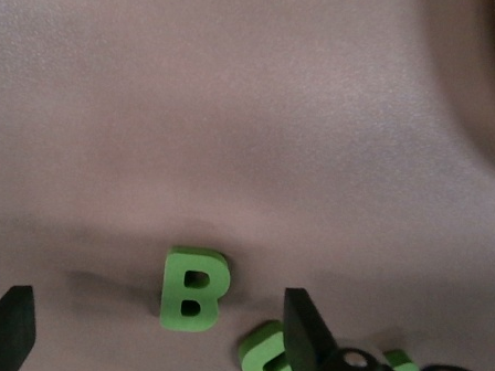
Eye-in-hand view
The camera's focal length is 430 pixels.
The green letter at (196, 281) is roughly 0.9 inches across.
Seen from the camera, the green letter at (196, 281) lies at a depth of 6.5 inches.
